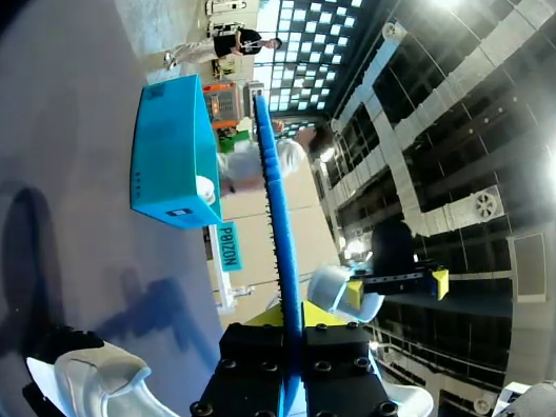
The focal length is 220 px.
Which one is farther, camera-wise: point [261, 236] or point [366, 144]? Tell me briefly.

Looks like point [366, 144].

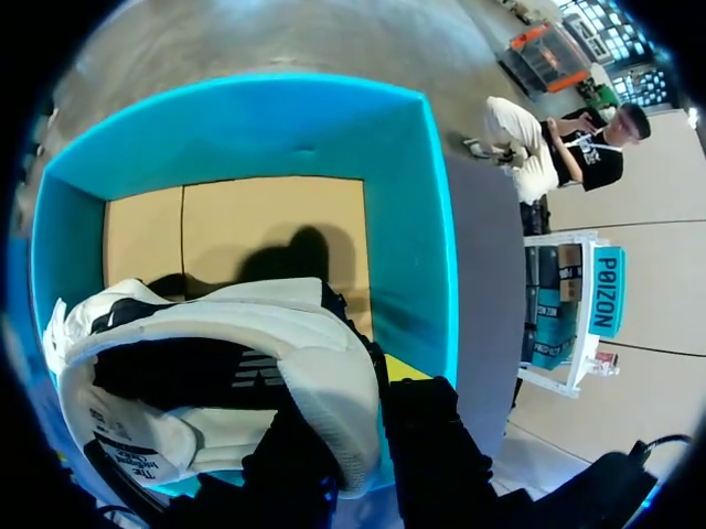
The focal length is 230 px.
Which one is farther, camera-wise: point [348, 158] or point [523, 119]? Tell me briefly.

Looks like point [523, 119].

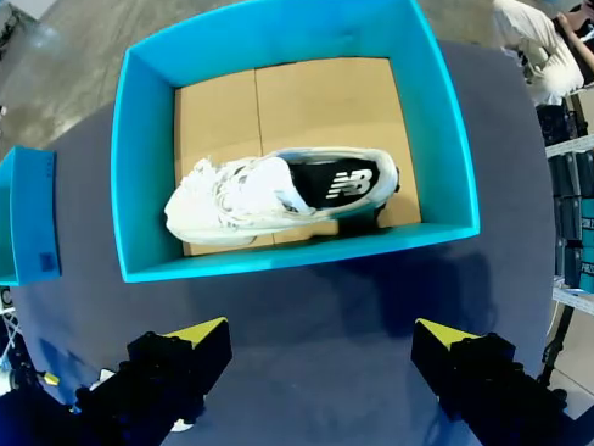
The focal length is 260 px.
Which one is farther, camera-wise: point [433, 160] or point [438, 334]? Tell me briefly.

Looks like point [433, 160].

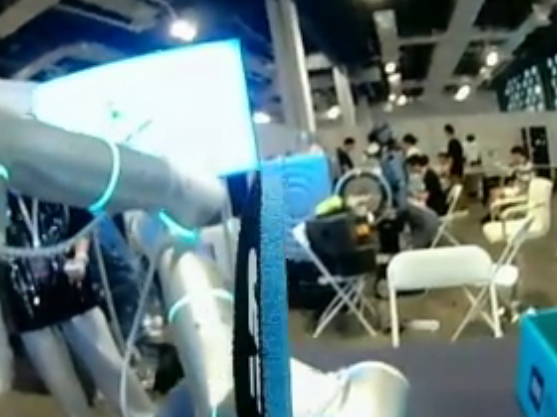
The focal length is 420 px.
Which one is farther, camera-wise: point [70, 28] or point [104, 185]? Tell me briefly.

Looks like point [70, 28].

